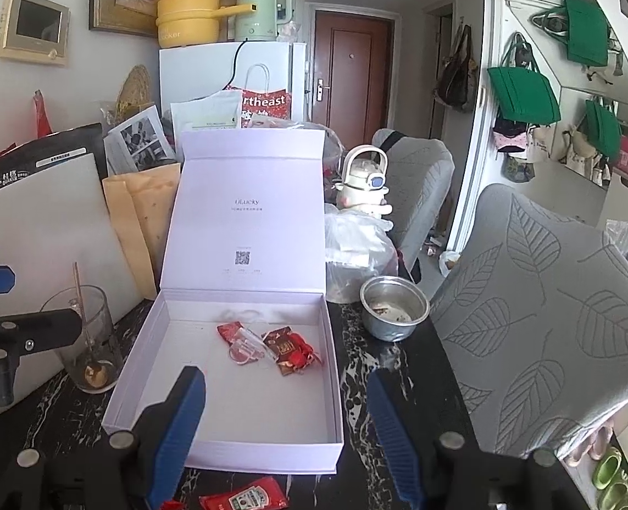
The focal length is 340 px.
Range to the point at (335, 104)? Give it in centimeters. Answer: approximately 383.6 cm
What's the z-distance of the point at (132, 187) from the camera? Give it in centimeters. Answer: approximately 44.4 cm
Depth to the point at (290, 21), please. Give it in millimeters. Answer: approximately 1049 mm
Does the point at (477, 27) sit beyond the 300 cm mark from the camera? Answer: no
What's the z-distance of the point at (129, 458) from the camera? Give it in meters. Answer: approximately 0.065 m
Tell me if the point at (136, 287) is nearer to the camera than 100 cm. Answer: yes
